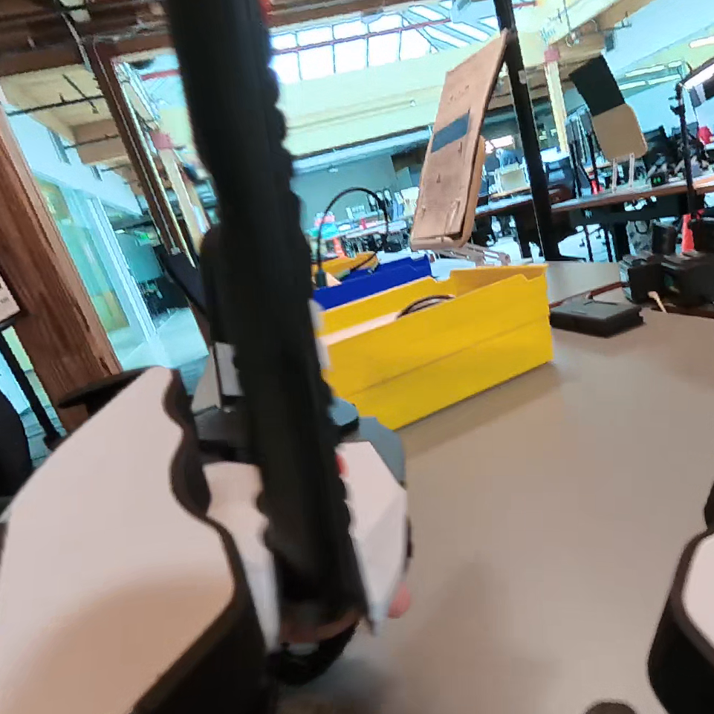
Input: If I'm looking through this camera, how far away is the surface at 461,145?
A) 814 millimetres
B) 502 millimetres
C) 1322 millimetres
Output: C
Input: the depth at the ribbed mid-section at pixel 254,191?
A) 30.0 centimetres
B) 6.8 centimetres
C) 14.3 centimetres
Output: C
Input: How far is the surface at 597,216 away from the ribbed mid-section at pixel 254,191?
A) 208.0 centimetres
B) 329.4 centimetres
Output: B
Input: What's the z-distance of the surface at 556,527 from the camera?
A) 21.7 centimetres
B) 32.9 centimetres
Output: B
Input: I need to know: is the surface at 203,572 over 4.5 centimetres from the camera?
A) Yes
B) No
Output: A
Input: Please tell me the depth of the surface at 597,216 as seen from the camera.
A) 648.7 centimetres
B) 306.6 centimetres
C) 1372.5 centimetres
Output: B
